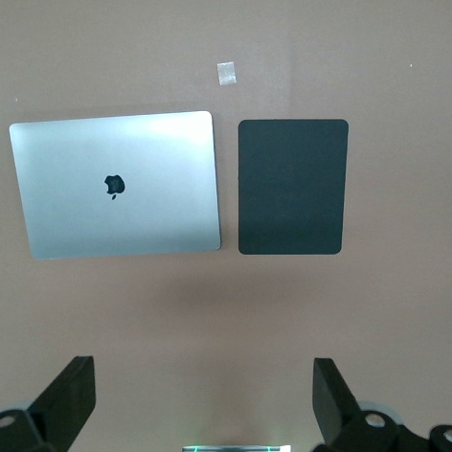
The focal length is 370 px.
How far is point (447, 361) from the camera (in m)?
0.63
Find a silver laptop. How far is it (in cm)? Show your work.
Location: (113, 186)
Edge pixels: (20, 192), (215, 180)
Apparent span = √((215 - 20)² + (192 - 180)²) = 195 px
Actual span ≈ 30.0 cm
Depth = focal length × actual span / apparent span = 370 × 30.0 / 195 = 56.9 cm
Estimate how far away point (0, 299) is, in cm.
61.6
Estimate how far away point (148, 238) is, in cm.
57.8
